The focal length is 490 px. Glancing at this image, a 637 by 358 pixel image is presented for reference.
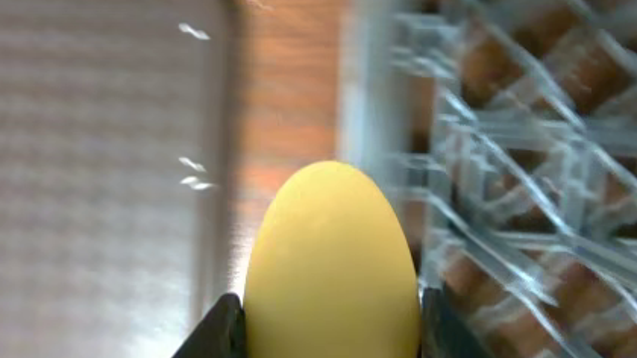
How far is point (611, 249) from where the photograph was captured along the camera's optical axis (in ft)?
0.80

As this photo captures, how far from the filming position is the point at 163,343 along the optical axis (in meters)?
0.27

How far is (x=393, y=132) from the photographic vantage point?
0.25 m

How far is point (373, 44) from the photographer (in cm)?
24.3

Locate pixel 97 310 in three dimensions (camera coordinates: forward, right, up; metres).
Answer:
(0.268, -0.119, -0.070)

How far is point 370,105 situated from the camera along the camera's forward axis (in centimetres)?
24.6

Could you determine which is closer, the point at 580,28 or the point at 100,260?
the point at 580,28

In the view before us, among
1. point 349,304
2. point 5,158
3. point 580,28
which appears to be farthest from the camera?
point 5,158

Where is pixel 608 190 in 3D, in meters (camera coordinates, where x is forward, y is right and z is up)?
(0.240, 0.142, -0.005)

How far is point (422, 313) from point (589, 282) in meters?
0.20

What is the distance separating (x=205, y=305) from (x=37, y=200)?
106 millimetres

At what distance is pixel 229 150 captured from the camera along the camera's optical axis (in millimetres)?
256

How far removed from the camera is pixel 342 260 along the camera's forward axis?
0.303 feet

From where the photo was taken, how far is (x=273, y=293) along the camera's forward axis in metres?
0.09

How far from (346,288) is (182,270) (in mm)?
191

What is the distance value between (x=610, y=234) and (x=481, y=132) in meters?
0.08

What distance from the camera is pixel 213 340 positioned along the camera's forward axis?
0.252 feet

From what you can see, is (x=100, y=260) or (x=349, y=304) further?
(x=100, y=260)

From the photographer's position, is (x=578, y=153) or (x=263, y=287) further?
(x=578, y=153)

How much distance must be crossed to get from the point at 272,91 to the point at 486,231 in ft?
0.42

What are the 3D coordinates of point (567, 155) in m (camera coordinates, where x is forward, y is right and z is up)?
(0.238, 0.122, 0.012)

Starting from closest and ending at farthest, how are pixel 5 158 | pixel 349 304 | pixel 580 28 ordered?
pixel 349 304 < pixel 580 28 < pixel 5 158
